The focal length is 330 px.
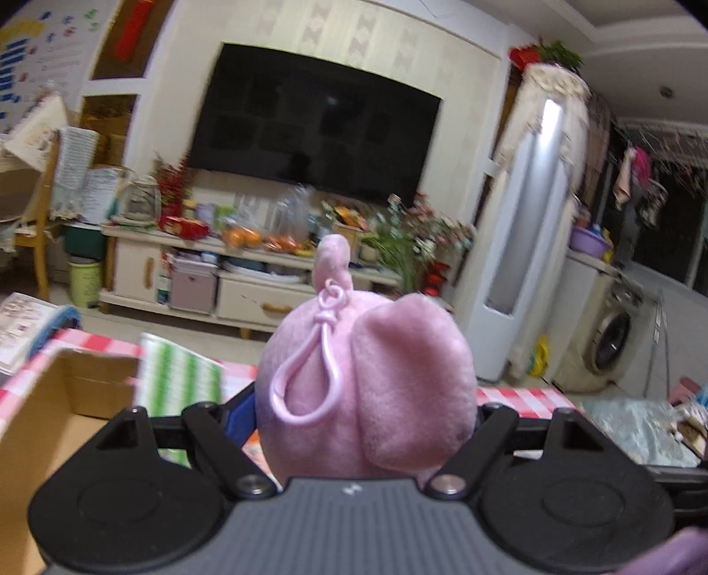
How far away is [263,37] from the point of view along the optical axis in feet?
3.878

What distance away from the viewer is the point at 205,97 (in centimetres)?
120.7

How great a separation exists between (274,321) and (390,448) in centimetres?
136.8

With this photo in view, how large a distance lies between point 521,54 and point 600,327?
5.660 feet

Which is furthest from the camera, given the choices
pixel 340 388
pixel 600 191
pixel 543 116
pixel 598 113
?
pixel 600 191

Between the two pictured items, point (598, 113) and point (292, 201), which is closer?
point (292, 201)

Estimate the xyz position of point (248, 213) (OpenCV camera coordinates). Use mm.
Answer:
(-490, -453, 1459)

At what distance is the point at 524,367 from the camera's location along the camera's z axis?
1587 mm

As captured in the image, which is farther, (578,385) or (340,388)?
(578,385)

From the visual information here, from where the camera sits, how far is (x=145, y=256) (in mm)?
1210

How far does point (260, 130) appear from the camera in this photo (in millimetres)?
1332

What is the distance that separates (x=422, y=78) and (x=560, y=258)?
1.188 m

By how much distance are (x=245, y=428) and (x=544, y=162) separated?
168.3 centimetres

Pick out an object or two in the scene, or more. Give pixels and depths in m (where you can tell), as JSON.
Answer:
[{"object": "open cardboard box", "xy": [53, 420]}, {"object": "pink plush toy", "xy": [367, 381], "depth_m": 0.099}, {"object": "green-striped cloth", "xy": [177, 385], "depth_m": 0.253}]

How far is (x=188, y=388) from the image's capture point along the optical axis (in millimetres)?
262

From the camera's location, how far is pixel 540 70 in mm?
1124

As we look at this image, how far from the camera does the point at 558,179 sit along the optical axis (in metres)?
1.269

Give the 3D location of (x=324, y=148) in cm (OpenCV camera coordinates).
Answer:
(-13.2, -76.2, 142.8)
